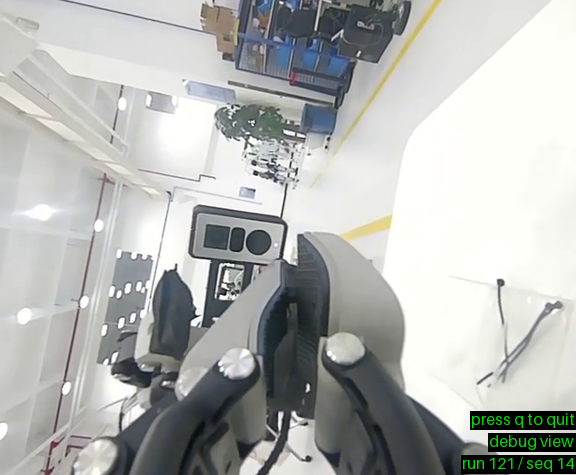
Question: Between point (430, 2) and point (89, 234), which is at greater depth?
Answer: point (89, 234)

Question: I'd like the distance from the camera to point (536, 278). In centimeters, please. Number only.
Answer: 29

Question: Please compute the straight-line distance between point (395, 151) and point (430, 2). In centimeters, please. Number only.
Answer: 106

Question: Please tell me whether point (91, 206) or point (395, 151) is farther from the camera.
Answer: point (91, 206)

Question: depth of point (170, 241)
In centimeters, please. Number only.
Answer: 956

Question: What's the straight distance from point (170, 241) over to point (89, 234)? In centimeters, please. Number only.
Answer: 221

